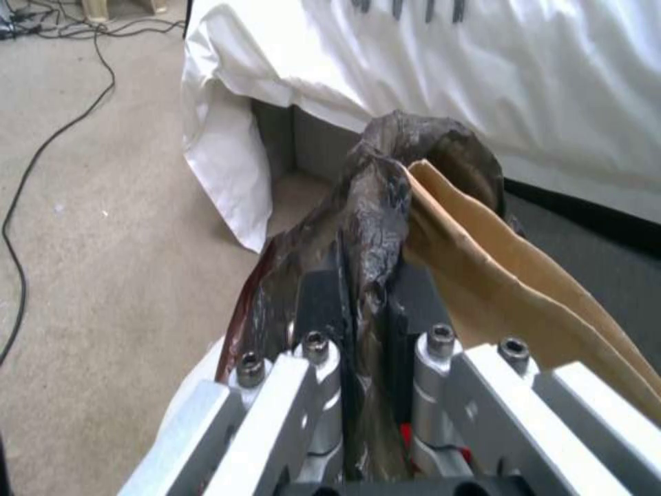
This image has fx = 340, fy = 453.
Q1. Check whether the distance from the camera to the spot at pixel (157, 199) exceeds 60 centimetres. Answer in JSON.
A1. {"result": true}

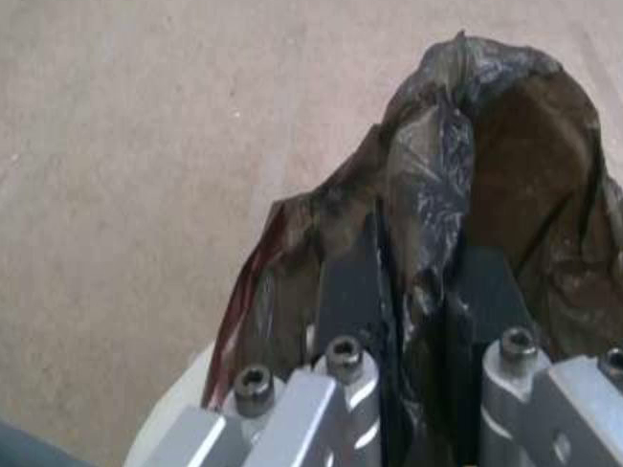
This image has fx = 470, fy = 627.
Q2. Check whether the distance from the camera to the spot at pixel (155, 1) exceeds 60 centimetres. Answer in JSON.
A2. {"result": true}

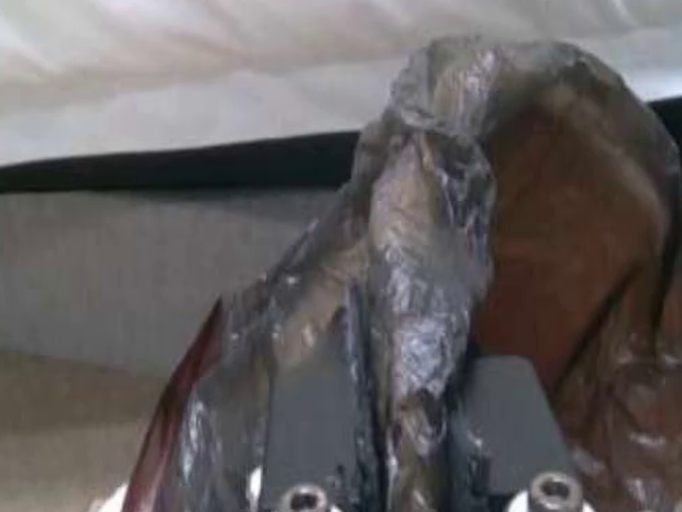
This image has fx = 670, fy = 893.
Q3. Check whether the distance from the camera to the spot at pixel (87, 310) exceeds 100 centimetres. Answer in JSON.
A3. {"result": false}

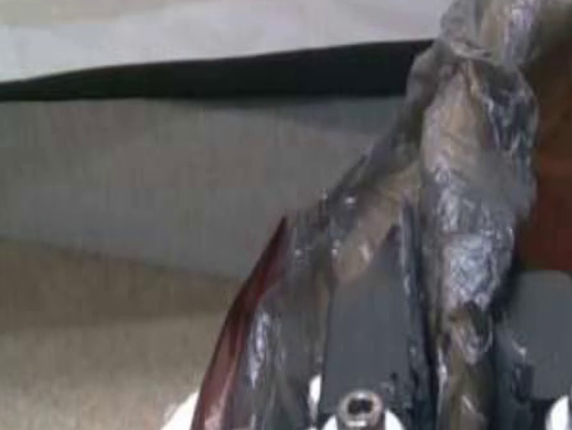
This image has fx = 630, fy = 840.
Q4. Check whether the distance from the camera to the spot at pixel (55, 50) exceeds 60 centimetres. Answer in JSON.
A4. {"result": false}

